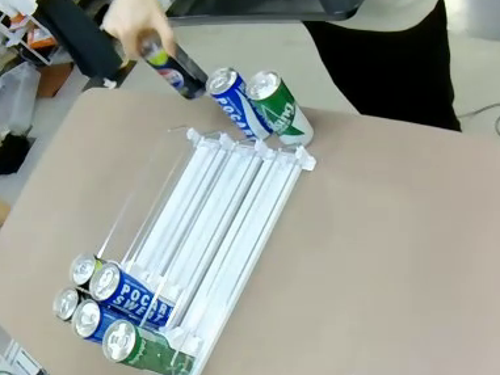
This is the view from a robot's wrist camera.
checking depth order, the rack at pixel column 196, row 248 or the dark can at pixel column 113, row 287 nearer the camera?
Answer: the dark can
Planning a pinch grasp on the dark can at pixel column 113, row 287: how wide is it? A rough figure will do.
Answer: ~0.05 meters
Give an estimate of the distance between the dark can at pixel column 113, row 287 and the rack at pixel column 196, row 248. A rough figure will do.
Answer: ~0.17 meters
